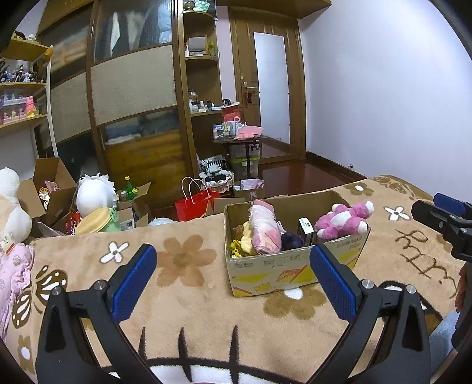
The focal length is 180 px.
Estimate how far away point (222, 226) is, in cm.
47.5
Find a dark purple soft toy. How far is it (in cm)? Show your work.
Location: (292, 240)
Edge pixels: (281, 242), (301, 238)
Apparent size = sqrt((301 - 281)^2 + (242 - 238)^2) = 20 px
Actual size ≈ 3.2 cm
Depth = focal length * actual size / apparent size = 180 * 3.2 / 20 = 28.8 cm
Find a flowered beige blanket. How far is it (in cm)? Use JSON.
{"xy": [189, 295], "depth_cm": 28.9}
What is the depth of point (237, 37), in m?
1.44
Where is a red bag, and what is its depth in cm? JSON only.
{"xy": [196, 204], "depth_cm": 90.2}
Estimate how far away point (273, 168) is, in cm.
212.6
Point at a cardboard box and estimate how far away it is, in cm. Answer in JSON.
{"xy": [265, 266], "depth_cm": 24.2}
